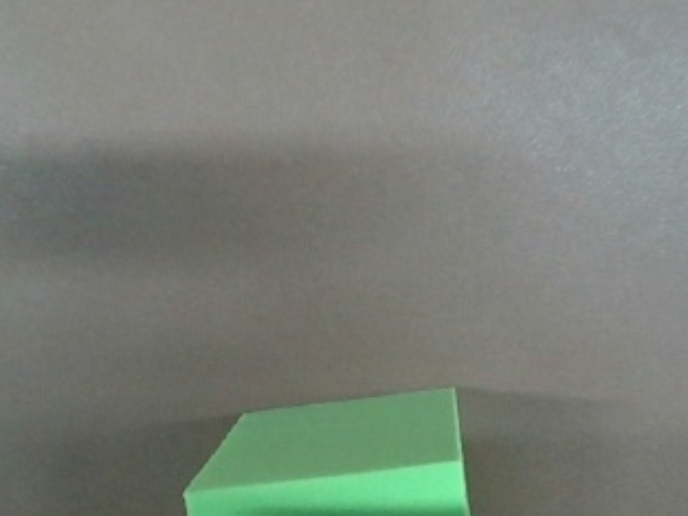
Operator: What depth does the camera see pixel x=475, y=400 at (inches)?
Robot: 9.2 inches
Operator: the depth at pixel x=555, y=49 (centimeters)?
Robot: 22.1 centimeters
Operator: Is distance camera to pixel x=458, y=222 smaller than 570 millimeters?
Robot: yep
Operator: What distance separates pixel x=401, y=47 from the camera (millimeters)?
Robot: 225 millimeters
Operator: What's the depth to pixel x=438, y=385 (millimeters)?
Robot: 234 millimeters
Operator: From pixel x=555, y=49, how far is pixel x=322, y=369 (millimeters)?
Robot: 107 millimeters
